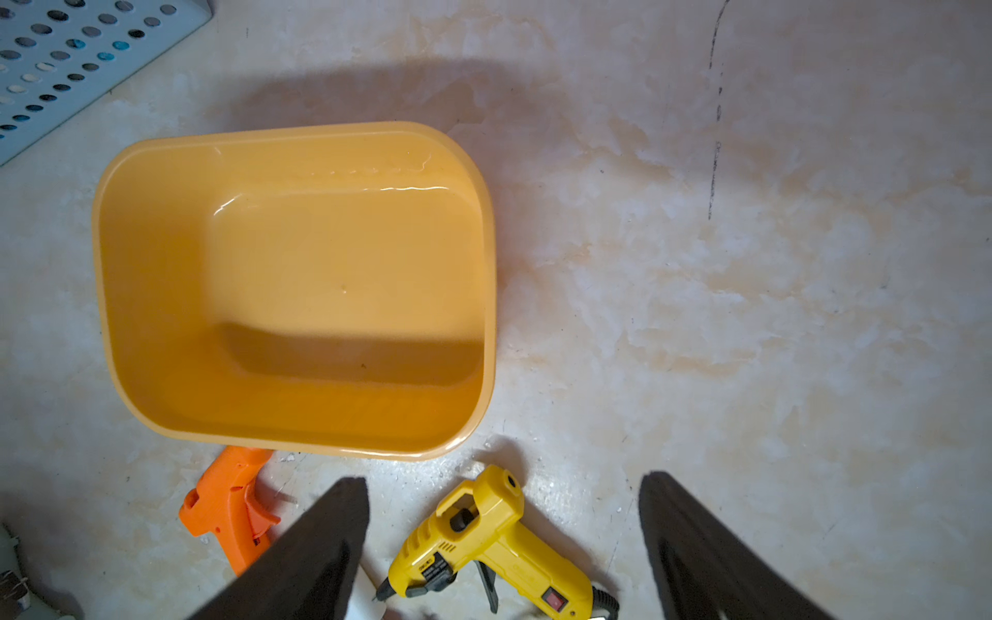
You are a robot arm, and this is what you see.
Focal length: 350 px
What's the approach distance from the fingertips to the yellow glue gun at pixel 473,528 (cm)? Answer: 8.2 cm
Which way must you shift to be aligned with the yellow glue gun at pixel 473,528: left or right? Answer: left
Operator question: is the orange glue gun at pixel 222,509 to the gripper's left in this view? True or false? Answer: true
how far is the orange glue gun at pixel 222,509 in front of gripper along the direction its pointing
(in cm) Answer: 11.1 cm
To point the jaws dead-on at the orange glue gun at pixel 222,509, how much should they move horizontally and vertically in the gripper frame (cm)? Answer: left: 21.6 cm, then down: 16.5 cm
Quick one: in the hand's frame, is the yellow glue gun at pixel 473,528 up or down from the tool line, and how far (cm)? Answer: down: 13.8 cm
